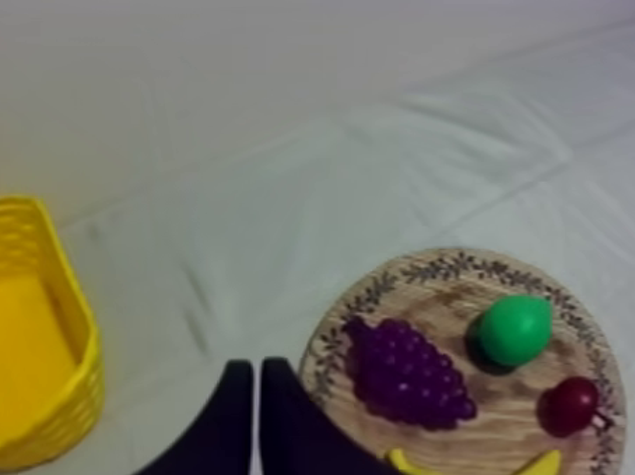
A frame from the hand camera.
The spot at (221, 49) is 0.14 m above the tabletop.
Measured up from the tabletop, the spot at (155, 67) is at 0.15 m.
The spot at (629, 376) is 0.00 m above the tabletop.
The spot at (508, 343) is 0.05 m above the tabletop.
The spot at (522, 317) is 0.06 m above the tabletop.
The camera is 0.46 m above the tabletop.
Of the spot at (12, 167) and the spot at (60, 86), the spot at (60, 86) is higher.
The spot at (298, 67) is 0.09 m above the tabletop.
